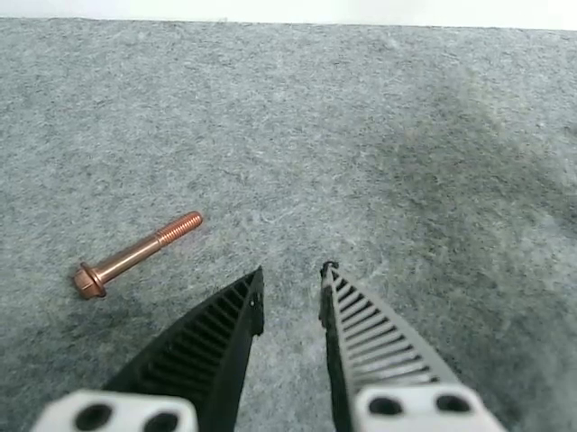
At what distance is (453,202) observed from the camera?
0.875 feet

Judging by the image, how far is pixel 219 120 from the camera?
0.975 feet

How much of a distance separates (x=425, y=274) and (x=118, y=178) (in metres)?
0.19

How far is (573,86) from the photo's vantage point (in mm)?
371

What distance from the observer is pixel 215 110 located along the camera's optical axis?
30.4 cm

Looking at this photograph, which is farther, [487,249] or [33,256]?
[487,249]

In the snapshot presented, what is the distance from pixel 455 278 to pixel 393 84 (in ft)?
0.62

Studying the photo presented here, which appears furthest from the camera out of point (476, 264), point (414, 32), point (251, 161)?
point (414, 32)

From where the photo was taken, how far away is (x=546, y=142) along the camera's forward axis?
31.5cm

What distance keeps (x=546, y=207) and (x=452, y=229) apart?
0.07m

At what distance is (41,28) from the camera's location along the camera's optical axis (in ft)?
1.15

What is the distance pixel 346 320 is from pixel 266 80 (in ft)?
0.89

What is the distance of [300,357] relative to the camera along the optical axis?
19.4 centimetres

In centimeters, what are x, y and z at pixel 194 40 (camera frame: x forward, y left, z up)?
(36.1, 8.3, 15.6)

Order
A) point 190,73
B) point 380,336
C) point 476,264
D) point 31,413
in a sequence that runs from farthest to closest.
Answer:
point 190,73
point 476,264
point 31,413
point 380,336

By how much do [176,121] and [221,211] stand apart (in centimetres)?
8.9

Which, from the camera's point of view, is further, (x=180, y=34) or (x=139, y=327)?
(x=180, y=34)

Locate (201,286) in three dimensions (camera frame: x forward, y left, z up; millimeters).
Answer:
(212, 45, -37)

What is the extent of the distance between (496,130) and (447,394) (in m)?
0.30

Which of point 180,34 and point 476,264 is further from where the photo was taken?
point 180,34

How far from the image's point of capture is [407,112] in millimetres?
324

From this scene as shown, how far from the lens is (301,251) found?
0.758ft

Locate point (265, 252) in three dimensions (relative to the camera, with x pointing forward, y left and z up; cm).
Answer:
(22.9, 1.3, -2.0)
